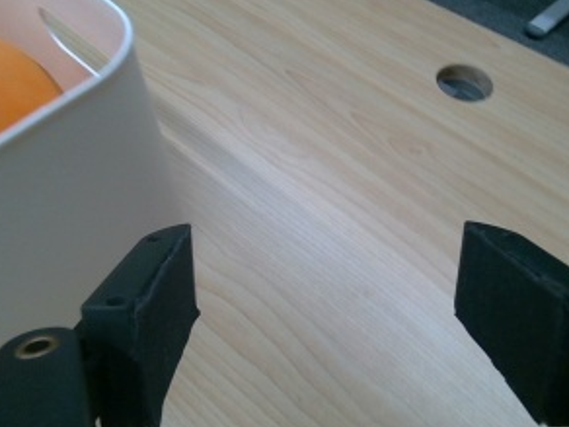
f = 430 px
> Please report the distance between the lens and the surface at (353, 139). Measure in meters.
around 0.339 m
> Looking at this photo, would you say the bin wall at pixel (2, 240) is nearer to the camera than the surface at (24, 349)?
no
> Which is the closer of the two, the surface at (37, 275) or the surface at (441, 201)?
the surface at (37, 275)
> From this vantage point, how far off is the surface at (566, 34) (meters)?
around 1.455 m
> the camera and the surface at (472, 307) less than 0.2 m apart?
yes
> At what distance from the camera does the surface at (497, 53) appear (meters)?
around 0.399 m
